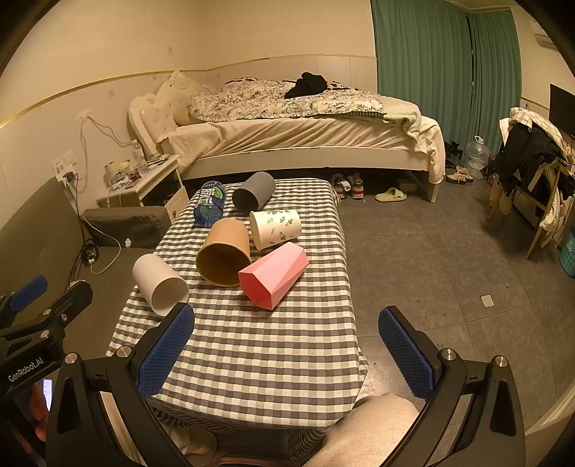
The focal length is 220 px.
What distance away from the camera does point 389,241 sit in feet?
3.73

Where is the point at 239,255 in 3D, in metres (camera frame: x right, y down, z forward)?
(-0.084, 0.024, 0.382)

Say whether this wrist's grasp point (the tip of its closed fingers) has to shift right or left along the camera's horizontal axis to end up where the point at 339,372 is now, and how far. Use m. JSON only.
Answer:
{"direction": "right", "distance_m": 0.062}

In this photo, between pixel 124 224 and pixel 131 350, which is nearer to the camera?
pixel 131 350

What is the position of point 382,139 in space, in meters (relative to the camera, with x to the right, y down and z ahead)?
(0.589, -0.630, 1.181)

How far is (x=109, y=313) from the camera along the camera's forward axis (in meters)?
0.54

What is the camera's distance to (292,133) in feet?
4.02

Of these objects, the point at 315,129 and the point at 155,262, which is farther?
the point at 315,129

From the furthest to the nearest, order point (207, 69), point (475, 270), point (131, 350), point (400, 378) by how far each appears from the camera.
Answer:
point (207, 69) → point (475, 270) → point (400, 378) → point (131, 350)

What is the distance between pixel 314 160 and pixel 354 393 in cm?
129.5

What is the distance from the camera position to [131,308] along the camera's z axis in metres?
0.32

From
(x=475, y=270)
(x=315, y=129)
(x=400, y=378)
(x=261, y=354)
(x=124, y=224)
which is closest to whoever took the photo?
(x=261, y=354)

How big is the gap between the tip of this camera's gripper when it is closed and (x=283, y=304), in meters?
0.20

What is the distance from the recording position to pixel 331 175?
1.51m

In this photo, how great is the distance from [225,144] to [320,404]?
1429 millimetres

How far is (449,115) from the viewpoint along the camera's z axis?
2121 mm

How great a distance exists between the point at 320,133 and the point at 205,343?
126.7cm

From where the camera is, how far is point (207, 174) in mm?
1404

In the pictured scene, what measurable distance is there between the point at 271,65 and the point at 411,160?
2.07m

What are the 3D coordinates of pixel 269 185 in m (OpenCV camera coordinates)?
(-0.042, -0.134, 0.517)

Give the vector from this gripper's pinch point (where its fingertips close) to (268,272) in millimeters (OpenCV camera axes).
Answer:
(-25, 5, 162)

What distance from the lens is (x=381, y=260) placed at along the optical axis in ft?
3.40

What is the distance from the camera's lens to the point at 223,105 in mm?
1408

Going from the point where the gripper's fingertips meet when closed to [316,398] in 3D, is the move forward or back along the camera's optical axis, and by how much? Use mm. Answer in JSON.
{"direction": "forward", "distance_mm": 81}

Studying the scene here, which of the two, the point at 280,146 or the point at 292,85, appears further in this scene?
the point at 292,85

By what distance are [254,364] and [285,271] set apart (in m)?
0.13

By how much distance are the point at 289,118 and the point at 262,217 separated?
1.09 metres
